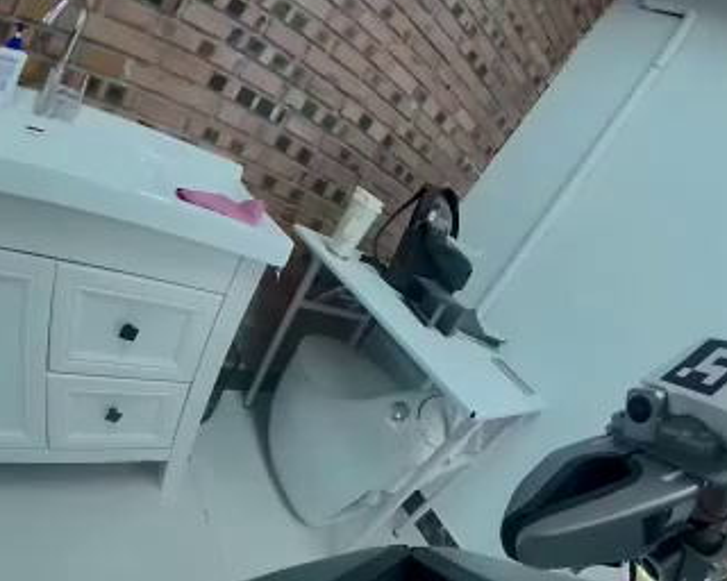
Point 566,284 closer than 40 inches to the lens? (yes/no)
no
Point 282,484 closer than 69 inches to the lens? (yes/no)
yes
Point 353,432 closer than 22 inches to the lens? (yes/no)
no
Point 707,300 closer than 19 inches to the lens? (yes/no)
no
Point 303,110 closer than 20 inches to the lens? (yes/no)
no
Point 444,116 closer than 80 inches to the lens? (yes/no)
yes
How far from the camera would you say point 634,398 is?
6.9 inches
dist point 444,116 to point 566,284?
34.2 inches
